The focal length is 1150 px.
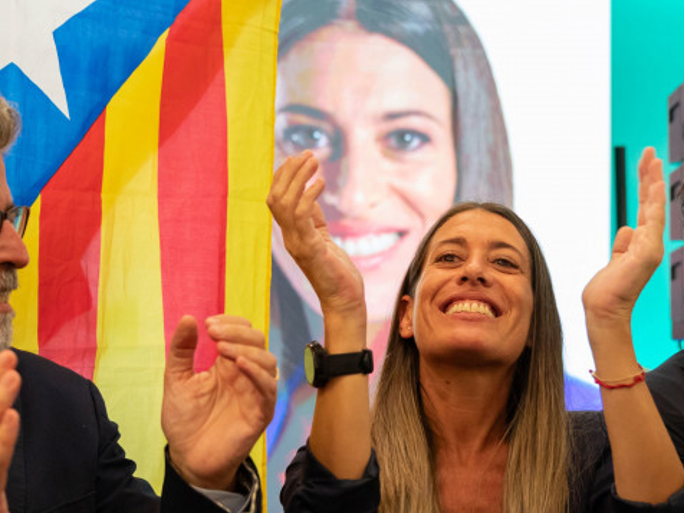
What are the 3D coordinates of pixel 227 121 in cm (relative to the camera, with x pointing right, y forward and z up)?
(-22, 219, 25)

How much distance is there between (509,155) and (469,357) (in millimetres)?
3502

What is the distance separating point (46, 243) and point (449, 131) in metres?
3.49

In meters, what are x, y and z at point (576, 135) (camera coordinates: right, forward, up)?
(1.10, 5.40, 0.56)

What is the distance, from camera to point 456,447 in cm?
198

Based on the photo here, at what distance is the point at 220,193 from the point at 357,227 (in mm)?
3014

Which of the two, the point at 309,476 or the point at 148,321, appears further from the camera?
the point at 148,321

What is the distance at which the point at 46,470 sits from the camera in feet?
5.21

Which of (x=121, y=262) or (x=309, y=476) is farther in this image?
(x=121, y=262)

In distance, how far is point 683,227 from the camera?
2514 mm

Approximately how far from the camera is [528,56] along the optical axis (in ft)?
17.8

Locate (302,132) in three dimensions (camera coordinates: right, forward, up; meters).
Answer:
(-0.18, 5.24, 0.55)

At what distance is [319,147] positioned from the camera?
5227 millimetres

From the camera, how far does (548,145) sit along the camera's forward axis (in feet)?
17.6

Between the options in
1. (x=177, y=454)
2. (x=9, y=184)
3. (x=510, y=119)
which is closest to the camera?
(x=177, y=454)

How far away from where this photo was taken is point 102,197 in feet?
6.78

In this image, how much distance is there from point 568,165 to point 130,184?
11.8ft

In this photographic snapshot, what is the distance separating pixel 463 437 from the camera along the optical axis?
1.99 m

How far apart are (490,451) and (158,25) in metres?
0.98

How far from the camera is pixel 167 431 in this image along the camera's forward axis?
5.19 ft

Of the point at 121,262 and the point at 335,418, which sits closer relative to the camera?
the point at 335,418

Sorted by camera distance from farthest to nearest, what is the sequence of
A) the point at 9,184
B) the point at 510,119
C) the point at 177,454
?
the point at 510,119
the point at 9,184
the point at 177,454

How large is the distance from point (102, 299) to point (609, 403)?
90cm
